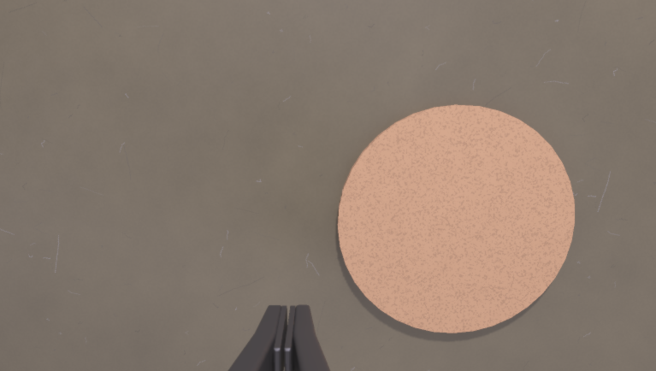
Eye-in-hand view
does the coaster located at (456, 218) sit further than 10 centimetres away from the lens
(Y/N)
Y

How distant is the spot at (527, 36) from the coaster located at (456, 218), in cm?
7.2 centimetres

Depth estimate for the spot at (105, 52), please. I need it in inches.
Depth: 7.0 inches.

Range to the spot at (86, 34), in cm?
It's about 17.6 centimetres away.

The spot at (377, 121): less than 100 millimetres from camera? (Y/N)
N

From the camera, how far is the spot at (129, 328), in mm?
It's about 197 millimetres away.

